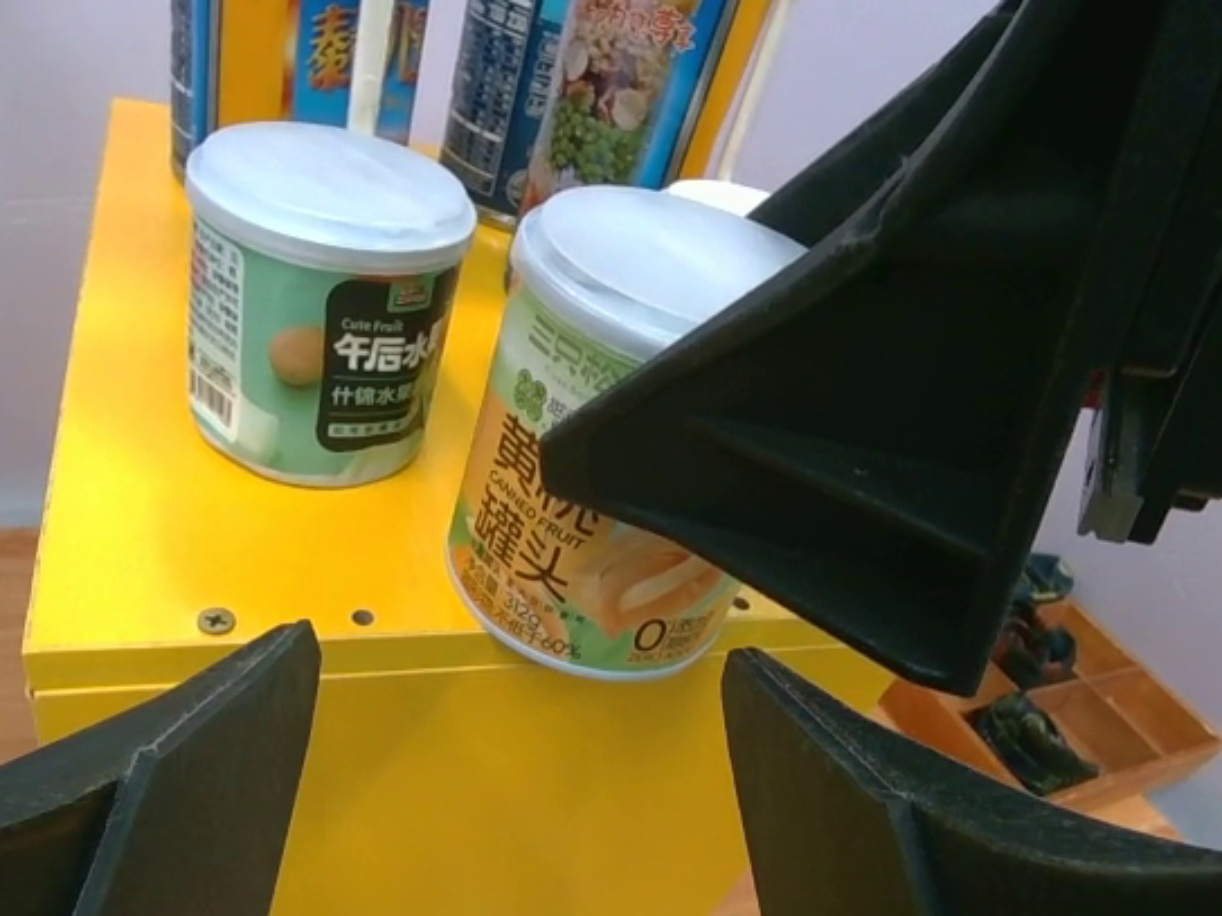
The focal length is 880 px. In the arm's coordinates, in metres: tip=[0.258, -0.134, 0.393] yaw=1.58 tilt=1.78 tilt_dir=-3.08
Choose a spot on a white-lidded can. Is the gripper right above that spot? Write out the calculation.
White-lidded can: pixel (331, 230)
Where the gripper would land: (474, 791)
Error right in the image ≈ -0.051 m
Error up in the image ≈ 0.082 m
Image right, in the arm's axes = (cos(yaw), sin(yaw)) = (cos(1.58), sin(1.58)) = (-0.009, 1.000)
Image up, in the arm's axes = (-sin(yaw), cos(yaw)) = (-1.000, -0.009)
Move = error right × image right + error up × image up = -0.051 × (-0.009, 1.000) + 0.082 × (-1.000, -0.009) = (-0.082, -0.052) m
Goal = tip + move = (0.258, -0.134) + (-0.082, -0.052) = (0.176, -0.186) m
Length of the move = √((-0.082)² + (-0.052)²) = 0.097 m
Lined up (within 0.02 m)? 0.097 ≥ 0.02, so no
